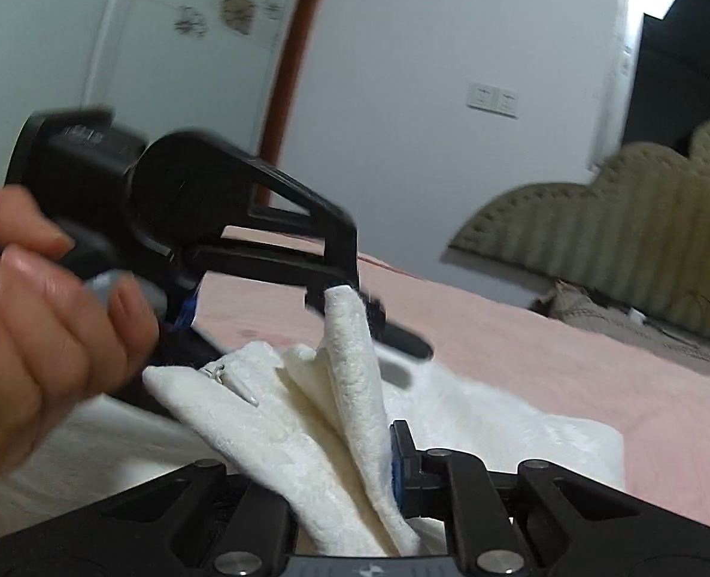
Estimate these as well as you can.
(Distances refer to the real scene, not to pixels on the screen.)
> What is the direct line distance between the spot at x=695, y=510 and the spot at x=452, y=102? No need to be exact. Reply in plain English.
Around 1.4 m, point to point.
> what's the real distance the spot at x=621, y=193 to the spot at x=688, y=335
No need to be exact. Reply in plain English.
About 0.5 m.
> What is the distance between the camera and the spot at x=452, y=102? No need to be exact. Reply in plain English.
The depth is 1.4 m.
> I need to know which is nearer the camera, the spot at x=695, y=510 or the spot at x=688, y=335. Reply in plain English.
Going with the spot at x=695, y=510.
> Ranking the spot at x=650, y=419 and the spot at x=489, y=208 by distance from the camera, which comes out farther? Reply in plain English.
The spot at x=489, y=208 is deeper.
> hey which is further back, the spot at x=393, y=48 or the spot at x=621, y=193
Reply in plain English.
It's the spot at x=393, y=48.
